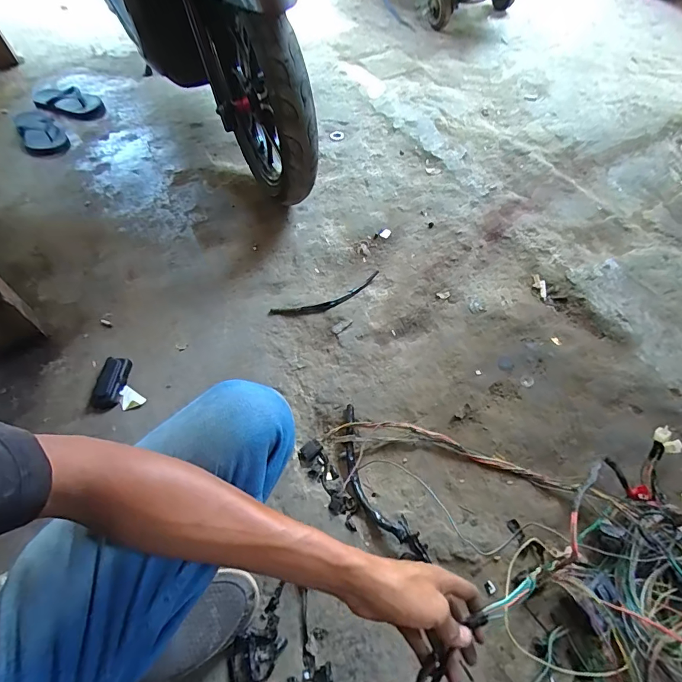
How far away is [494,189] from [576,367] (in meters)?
0.57

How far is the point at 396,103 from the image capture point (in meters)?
1.39

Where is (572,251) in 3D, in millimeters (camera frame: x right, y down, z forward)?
(573, -222, 1012)

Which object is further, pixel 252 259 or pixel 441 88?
pixel 441 88

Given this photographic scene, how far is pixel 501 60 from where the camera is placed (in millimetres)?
1567

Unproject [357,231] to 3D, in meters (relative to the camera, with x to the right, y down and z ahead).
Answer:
(0.044, -0.292, 1.095)

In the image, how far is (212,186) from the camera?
3.882 ft

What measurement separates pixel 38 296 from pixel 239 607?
83.2 centimetres

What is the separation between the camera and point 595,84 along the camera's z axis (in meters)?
1.44

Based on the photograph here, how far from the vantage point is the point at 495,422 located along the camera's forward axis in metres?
0.79

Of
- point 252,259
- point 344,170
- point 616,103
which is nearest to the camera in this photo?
point 252,259

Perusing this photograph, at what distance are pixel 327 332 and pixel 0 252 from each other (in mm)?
910

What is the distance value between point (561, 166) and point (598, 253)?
1.208 ft

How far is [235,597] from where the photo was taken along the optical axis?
23.04 inches

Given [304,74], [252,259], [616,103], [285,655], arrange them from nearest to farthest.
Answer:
1. [285,655]
2. [304,74]
3. [252,259]
4. [616,103]

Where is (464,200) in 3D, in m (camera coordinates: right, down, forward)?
(0.336, -0.381, 1.115)

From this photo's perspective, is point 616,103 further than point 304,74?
Yes

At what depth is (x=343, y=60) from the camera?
5.402 ft

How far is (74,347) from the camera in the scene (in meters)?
0.88

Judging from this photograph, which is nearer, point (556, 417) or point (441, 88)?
point (556, 417)

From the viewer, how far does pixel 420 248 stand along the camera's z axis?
1056 mm

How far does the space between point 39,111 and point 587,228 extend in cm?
188.2

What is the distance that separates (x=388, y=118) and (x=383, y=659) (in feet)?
4.63
